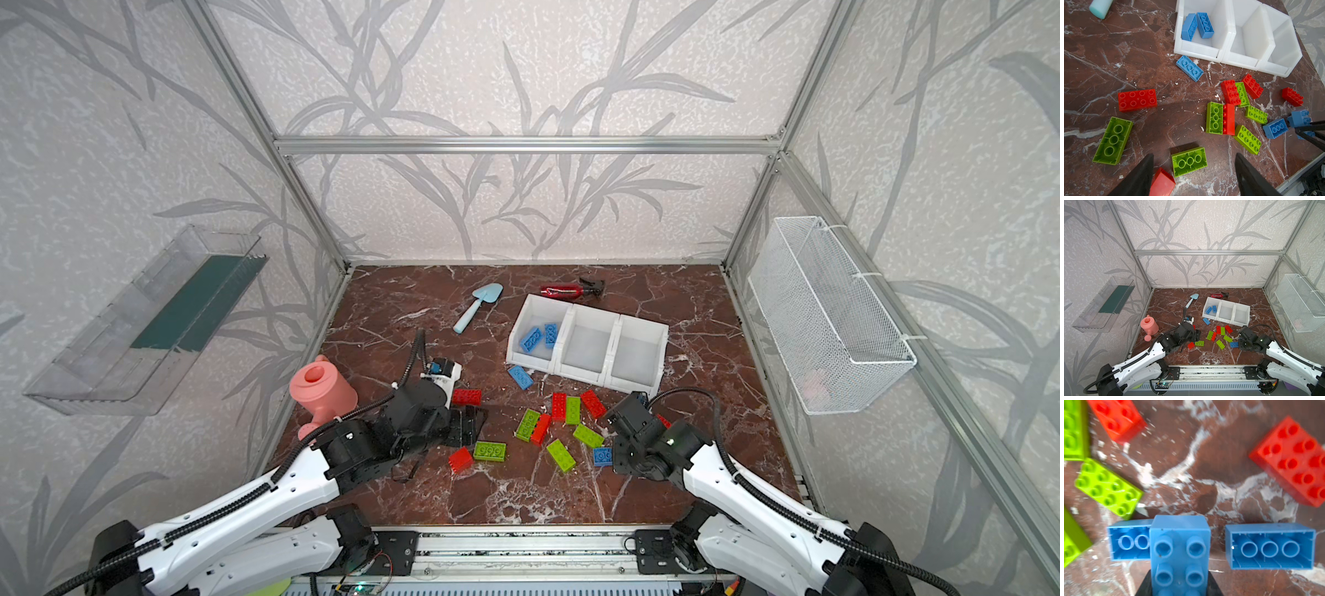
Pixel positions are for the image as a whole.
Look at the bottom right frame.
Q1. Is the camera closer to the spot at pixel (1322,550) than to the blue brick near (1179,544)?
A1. No.

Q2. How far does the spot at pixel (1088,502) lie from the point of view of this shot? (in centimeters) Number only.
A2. 13.3

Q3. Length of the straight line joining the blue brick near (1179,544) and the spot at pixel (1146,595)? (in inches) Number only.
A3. 1.2

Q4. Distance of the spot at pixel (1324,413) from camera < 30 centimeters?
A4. Yes.

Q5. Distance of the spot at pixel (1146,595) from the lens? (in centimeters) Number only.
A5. 6.4

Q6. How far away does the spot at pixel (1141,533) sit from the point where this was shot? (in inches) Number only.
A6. 4.6

